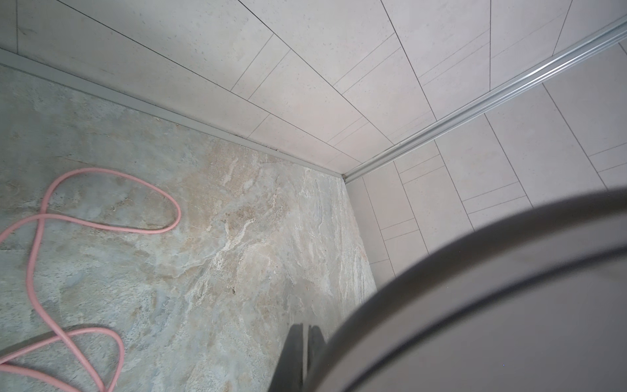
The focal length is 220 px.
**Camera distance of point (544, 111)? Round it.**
roughly 23 inches

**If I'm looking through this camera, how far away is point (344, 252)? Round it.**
roughly 25 inches

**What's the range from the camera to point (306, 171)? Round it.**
roughly 25 inches

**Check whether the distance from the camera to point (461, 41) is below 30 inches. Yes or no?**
yes

